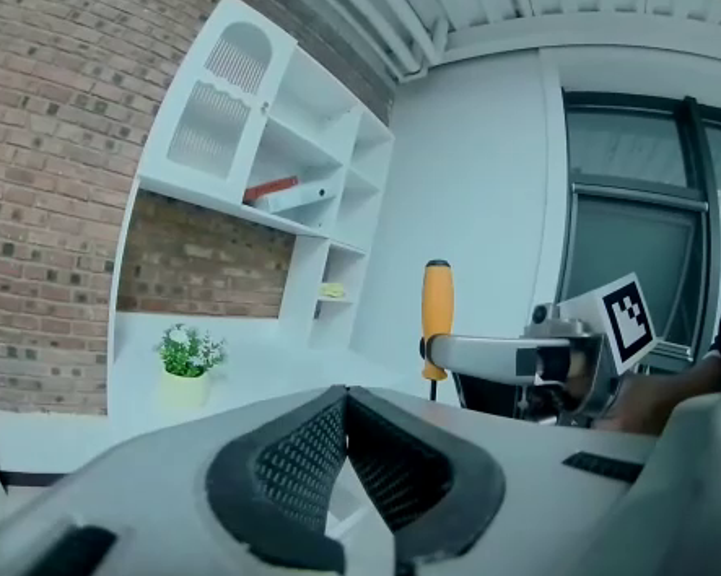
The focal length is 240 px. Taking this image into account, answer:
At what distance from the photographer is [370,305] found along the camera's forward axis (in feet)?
4.90

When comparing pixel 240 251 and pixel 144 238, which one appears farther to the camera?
pixel 240 251

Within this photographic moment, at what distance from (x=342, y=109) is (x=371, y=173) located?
13.94 inches

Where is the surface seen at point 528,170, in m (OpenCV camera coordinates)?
(0.849, -0.569, 1.029)

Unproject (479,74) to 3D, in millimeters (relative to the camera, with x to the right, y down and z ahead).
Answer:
(793, -1344, 1171)

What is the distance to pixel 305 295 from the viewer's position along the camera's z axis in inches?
41.07

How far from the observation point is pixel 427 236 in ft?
4.34

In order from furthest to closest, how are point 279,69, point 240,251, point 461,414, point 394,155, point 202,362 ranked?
point 394,155, point 240,251, point 279,69, point 202,362, point 461,414

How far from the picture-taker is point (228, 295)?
1.00 metres

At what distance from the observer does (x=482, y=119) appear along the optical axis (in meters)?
1.17

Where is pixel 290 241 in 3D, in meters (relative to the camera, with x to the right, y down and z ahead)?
(-0.352, -0.232, 1.193)

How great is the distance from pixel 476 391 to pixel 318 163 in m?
1.05

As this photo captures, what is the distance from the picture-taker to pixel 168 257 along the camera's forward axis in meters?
0.77

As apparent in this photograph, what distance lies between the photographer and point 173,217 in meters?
0.75

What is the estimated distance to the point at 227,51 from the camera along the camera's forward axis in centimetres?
47.0

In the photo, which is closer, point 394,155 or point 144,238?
point 144,238

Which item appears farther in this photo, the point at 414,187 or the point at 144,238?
the point at 414,187

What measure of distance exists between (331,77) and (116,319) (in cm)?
120.3

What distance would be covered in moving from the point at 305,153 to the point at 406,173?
2.486 feet

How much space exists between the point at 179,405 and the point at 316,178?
979mm

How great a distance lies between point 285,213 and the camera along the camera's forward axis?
966mm

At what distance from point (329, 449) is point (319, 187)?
91.8 cm

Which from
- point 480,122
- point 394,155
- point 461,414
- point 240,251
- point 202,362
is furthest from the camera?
point 394,155
